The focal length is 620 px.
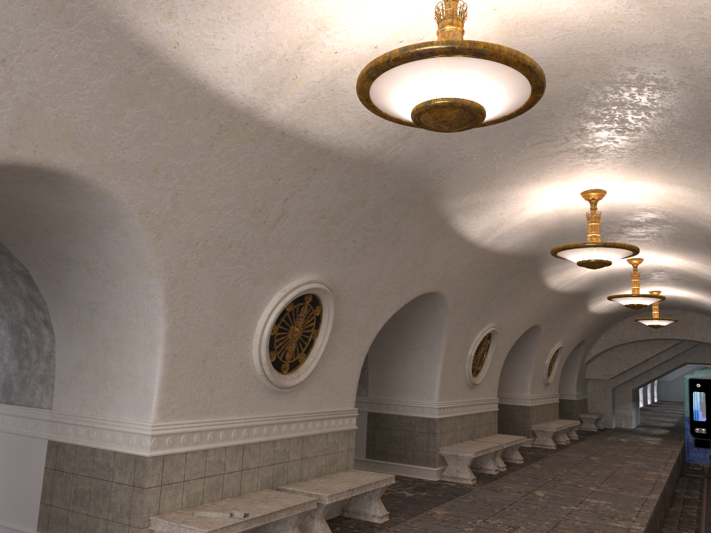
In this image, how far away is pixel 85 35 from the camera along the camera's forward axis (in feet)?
10.7

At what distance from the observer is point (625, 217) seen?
28.4 feet

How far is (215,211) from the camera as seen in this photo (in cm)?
483

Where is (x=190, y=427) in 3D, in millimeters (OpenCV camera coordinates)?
(-1412, 1382, 5271)

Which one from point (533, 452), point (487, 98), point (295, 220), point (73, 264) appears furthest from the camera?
point (533, 452)

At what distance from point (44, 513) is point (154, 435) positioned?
145cm

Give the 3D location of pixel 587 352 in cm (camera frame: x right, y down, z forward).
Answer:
(774, 286, 2053)

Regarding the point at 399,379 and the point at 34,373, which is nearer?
the point at 34,373

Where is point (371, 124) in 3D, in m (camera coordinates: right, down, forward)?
(0.13, -1.16, 5.05)

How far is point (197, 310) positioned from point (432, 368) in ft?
18.9

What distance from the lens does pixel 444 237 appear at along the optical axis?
7713 mm

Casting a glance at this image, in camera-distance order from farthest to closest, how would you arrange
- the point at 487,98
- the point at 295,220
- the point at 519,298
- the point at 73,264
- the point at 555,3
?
the point at 519,298 > the point at 295,220 > the point at 73,264 > the point at 555,3 > the point at 487,98

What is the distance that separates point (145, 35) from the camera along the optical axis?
11.3 ft

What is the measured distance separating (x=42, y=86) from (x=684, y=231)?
8393mm

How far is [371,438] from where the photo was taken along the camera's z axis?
1053 centimetres

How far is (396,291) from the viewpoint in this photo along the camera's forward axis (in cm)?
787

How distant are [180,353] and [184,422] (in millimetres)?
596

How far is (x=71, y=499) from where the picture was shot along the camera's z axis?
5241 millimetres

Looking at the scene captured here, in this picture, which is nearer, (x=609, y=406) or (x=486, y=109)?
(x=486, y=109)

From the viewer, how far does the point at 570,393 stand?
66.8 feet

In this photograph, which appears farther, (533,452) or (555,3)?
(533,452)

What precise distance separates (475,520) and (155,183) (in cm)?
553

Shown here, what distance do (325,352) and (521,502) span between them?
12.4ft
